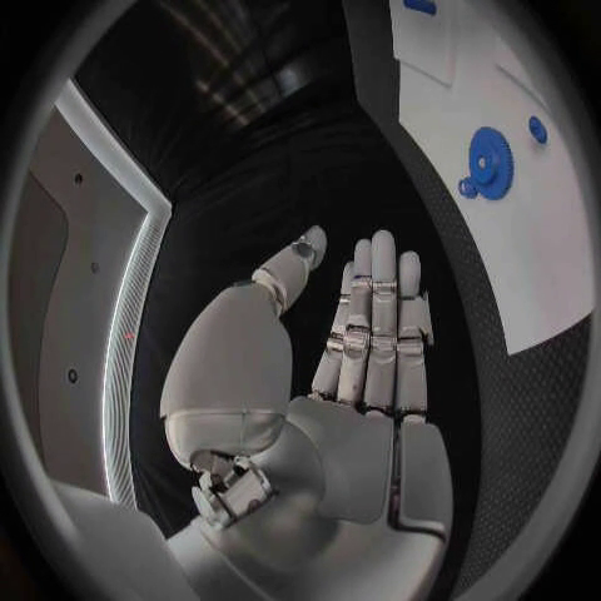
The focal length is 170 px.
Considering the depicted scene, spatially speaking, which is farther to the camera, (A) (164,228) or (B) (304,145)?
(A) (164,228)

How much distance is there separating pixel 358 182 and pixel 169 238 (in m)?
1.46

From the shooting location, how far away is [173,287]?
0.95 metres

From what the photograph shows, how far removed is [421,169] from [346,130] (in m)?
0.83

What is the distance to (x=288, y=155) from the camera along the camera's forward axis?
0.88 metres

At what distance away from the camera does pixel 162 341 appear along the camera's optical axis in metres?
0.87

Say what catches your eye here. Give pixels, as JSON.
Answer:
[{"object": "gear", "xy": [490, 158]}]

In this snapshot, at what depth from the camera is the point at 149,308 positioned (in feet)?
3.37

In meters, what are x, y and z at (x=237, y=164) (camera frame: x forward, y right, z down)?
(1.041, -0.483, -0.798)

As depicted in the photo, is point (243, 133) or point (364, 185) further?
point (243, 133)

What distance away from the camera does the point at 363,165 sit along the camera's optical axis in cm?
69.7

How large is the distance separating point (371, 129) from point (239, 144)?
36.33 inches

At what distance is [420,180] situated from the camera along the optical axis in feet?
0.84

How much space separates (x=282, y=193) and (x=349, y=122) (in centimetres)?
59.7

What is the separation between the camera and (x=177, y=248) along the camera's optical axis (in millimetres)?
1051

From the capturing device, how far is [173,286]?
95.0cm

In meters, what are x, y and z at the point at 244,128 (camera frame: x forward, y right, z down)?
(0.938, -0.419, -0.987)
